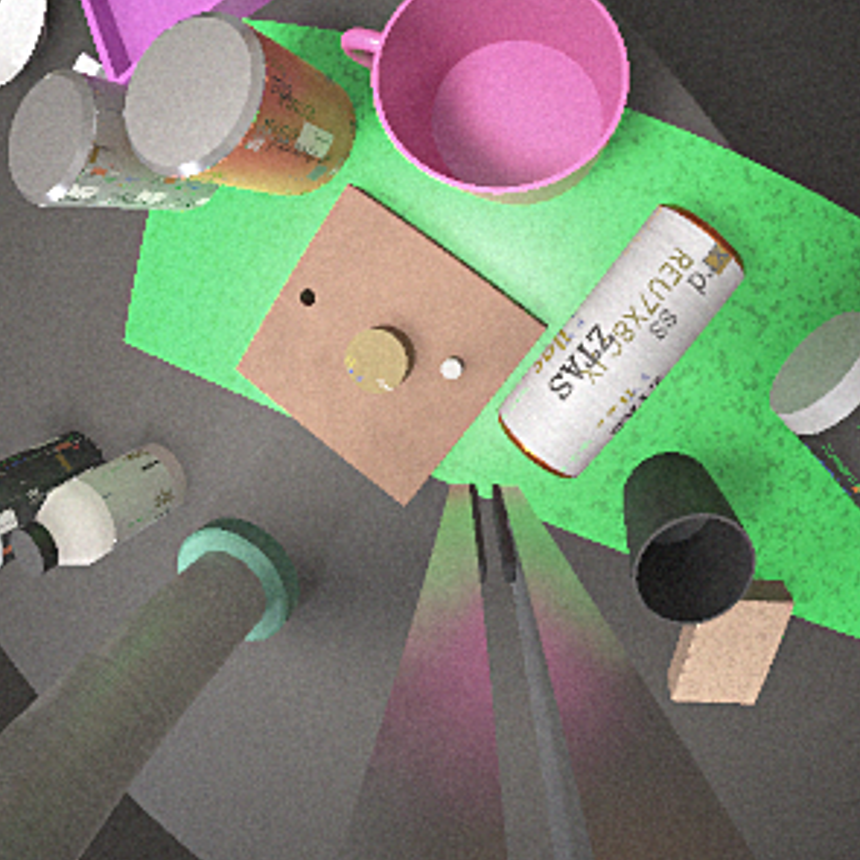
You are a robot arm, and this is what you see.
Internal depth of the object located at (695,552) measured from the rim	77 millimeters
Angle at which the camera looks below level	69°
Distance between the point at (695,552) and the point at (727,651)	73 millimeters
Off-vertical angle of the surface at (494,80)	90°
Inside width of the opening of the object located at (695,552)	52 millimeters
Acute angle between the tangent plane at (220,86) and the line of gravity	90°
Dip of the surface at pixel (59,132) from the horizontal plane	0°
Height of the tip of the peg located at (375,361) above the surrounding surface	17 millimeters
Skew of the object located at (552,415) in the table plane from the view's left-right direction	54°
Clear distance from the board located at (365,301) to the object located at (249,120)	14 millimeters
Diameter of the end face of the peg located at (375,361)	33 millimeters
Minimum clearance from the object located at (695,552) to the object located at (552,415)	27 millimeters
